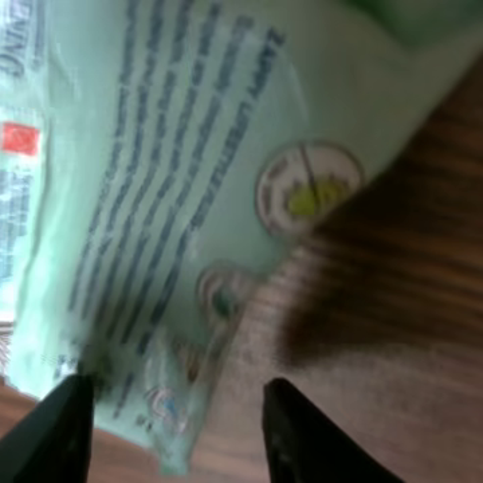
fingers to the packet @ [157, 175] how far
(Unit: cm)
Estimated at 4.9 cm.

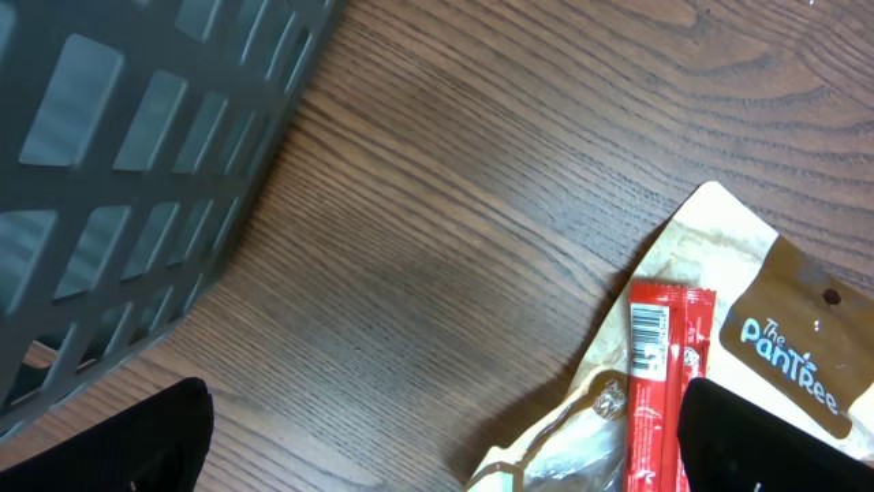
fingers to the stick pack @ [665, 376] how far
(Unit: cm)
Estimated at 14.2 cm.

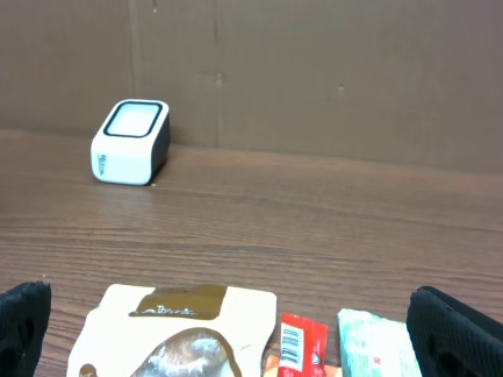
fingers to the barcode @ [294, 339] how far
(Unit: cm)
Estimated at 18.6 cm.

